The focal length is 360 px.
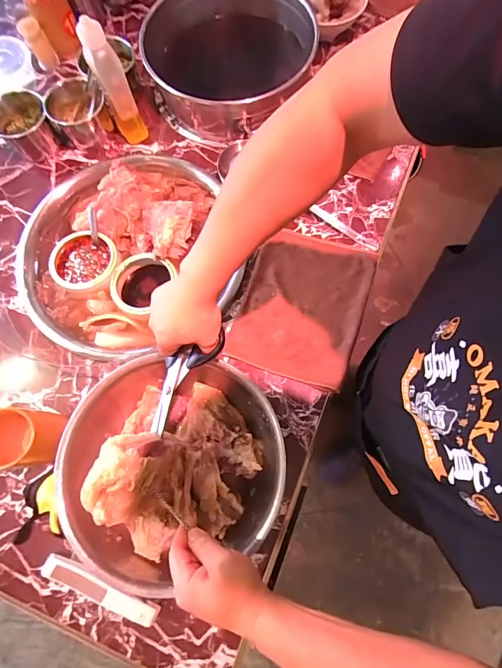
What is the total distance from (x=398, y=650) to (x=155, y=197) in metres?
0.777

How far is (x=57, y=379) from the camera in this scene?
67.0 centimetres

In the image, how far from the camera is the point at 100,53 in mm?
631

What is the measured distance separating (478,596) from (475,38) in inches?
16.05

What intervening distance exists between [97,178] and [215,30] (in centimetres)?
45.4

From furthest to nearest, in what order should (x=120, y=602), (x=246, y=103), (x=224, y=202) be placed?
(x=246, y=103) > (x=120, y=602) > (x=224, y=202)

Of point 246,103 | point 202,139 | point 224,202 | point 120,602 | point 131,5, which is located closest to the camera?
point 224,202

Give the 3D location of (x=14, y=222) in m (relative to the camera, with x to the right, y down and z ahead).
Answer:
(-0.472, -0.224, 0.760)

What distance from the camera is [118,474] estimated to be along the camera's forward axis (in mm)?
406

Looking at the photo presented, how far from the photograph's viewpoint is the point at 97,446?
58.4 centimetres

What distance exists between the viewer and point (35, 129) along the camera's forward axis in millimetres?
741

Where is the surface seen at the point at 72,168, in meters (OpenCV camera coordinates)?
(-0.372, -0.347, 0.789)

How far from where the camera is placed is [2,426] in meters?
0.538

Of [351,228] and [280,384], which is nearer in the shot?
[280,384]

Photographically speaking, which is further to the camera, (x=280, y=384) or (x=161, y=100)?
(x=161, y=100)

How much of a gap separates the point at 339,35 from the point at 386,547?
155.8cm

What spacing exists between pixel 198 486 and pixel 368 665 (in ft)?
0.875

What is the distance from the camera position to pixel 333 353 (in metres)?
0.641

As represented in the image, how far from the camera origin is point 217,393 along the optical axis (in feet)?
1.954

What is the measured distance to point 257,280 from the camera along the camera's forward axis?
2.290 ft

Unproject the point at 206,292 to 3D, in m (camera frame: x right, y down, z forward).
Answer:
(-0.049, -0.046, 0.417)

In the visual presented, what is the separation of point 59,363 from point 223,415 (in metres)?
0.322

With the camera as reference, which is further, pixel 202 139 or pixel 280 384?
pixel 202 139
